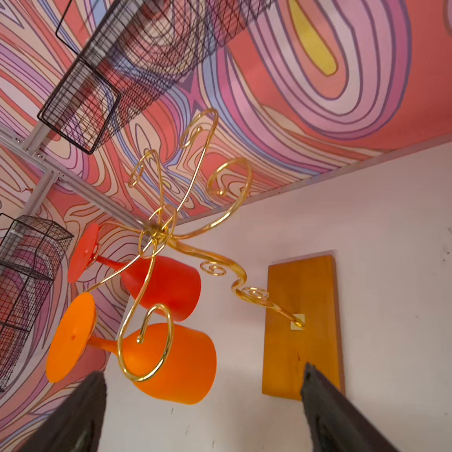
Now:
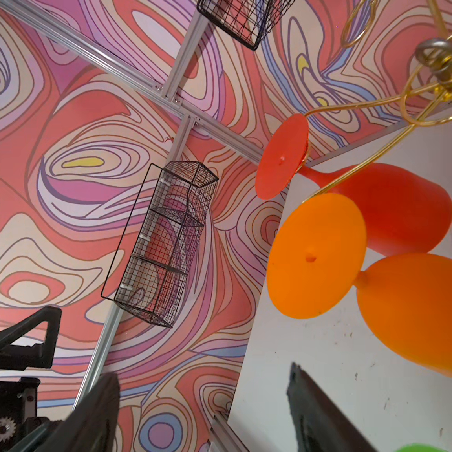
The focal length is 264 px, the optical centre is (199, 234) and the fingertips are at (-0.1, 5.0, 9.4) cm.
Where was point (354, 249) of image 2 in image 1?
[90, 333]
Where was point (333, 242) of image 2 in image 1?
[84, 327]
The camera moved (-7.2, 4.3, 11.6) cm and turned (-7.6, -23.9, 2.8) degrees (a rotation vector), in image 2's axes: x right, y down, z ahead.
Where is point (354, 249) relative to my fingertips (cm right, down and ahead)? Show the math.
Same point in image 1: (90, 333)
Lens distortion: small
With the camera's turn undone = (90, 333) rotated by (7.6, 23.9, -2.8) degrees = (211, 291)
Disparity in x = 211 - 354 = -143 px
Pixels from centre = 211 - 199 = 12 px
Depth = (focal length × move right - pixels from centre × move ahead) / disparity = (264 × (-7.2) - 12 × 11.6) / (-143) = (-1900.8 - 139.2) / (-143) = -2040 / (-143) = 14.3 cm
Right of the camera = (x - centre x) × depth / focal length = (354 - 199) × 14.3 / 264 = 8.4 cm
Down from the camera = (y - centre y) × depth / focal length = (249 - 234) × 14.3 / 264 = 0.8 cm
From the fingertips = (right, down, depth) - fingertips = (8.4, 0.8, 14.3) - (-0.1, 5.0, 9.4) = (8.5, -4.2, 4.9) cm
If I closed now, would that point be between the fingertips? no
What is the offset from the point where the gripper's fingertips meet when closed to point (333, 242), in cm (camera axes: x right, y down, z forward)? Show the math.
Same point in image 1: (84, 327)
Lens distortion: small
With the camera's turn undone = (84, 327) rotated by (7.6, 23.9, -2.8) degrees = (206, 285)
Disparity in x = 206 - 333 = -127 px
Pixels from centre = 206 - 199 = 7 px
Depth = (focal length × move right - pixels from centre × move ahead) / disparity = (264 × (-7.2) - 7 × 11.6) / (-127) = (-1900.8 - 81.2) / (-127) = -1982 / (-127) = 15.6 cm
Right of the camera = (x - centre x) × depth / focal length = (333 - 199) × 15.6 / 264 = 7.9 cm
Down from the camera = (y - centre y) × depth / focal length = (242 - 234) × 15.6 / 264 = 0.5 cm
From the fingertips = (right, down, depth) - fingertips = (7.9, 0.5, 15.6) - (-0.1, 5.0, 9.4) = (8.0, -4.5, 6.2) cm
If I closed now, would that point be between the fingertips? no
